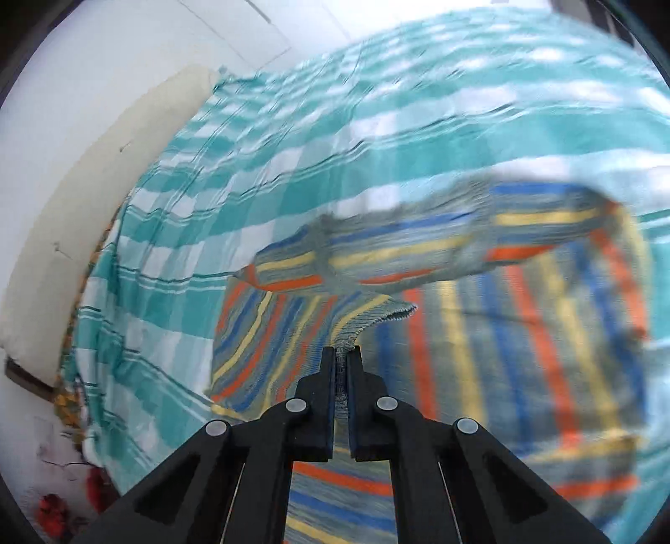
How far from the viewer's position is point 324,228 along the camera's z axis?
0.269 m

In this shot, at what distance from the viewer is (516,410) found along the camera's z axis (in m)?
0.108

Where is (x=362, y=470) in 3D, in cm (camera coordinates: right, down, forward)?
(1.6, 12.2, 13.8)

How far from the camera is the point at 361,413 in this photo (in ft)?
0.250

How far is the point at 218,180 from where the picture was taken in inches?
22.17

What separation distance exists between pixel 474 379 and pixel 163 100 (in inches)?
54.98

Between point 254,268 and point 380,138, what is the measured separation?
23.4 cm

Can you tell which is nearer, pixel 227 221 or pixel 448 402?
pixel 448 402

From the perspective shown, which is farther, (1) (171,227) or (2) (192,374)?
(1) (171,227)

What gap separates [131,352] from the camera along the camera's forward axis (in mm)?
420

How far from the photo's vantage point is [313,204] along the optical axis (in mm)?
302

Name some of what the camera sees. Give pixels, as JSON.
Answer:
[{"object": "sleeve cuff", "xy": [372, 320]}]

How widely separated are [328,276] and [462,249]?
0.121m

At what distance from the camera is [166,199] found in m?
0.568

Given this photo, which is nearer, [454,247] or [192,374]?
[454,247]

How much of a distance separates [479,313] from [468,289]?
0.019 meters

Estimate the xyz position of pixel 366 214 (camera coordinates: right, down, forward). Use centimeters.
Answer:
(2.8, -7.1, 24.7)

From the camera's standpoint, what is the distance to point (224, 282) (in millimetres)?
337
